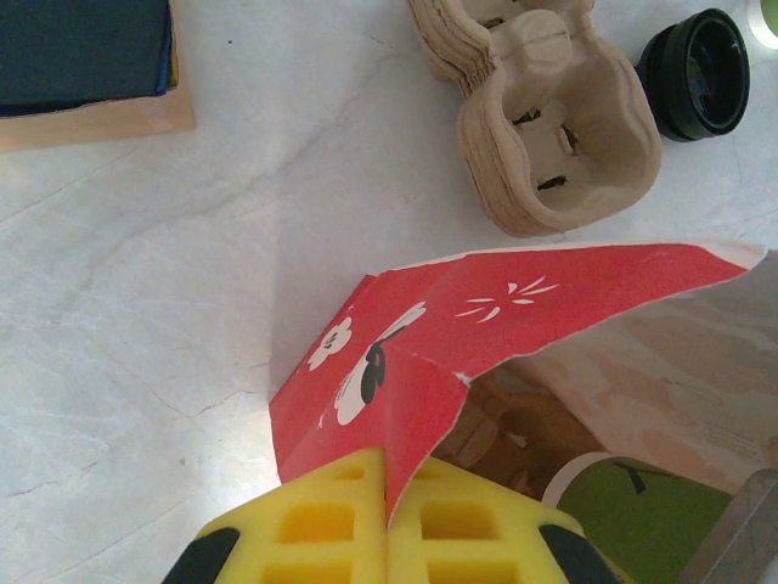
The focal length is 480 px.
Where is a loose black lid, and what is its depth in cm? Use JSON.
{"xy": [695, 71], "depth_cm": 37.0}
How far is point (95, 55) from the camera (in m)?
0.247
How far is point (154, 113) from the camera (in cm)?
26.9
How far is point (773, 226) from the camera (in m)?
0.419
